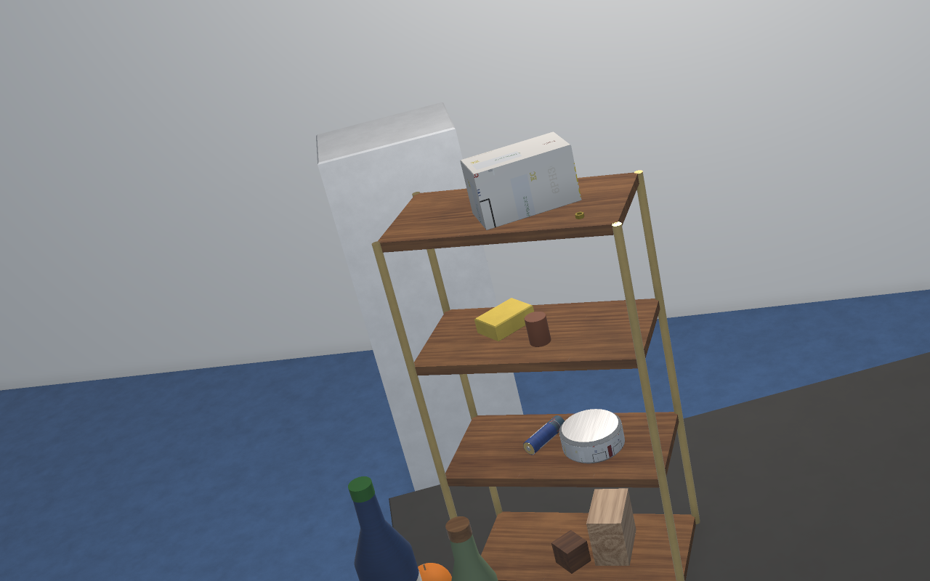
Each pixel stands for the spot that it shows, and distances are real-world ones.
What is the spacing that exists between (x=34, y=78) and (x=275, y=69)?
0.871 meters

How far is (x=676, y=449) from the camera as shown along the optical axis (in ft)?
5.911

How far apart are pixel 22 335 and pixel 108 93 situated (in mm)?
1141

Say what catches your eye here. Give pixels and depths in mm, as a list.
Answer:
- can [592,436]: 1484 mm
- block [571,551]: 1563 mm

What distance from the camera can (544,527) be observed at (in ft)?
5.509

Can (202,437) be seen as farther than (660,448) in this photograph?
Yes

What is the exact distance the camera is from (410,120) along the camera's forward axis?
296.3cm

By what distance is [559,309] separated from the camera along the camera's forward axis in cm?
150.8

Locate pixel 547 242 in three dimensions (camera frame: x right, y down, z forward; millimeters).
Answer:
(280, -161, 3804)

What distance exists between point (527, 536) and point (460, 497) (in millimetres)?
181

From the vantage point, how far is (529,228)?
1.316 meters

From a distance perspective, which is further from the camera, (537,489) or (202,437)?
(202,437)

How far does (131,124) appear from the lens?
3867 mm

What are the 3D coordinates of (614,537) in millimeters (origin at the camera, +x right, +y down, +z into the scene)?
(206, 341, 1546)

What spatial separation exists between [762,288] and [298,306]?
164.1cm

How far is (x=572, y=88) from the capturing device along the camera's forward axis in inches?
139.14

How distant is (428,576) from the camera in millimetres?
1568

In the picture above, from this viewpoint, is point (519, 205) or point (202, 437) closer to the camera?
point (519, 205)
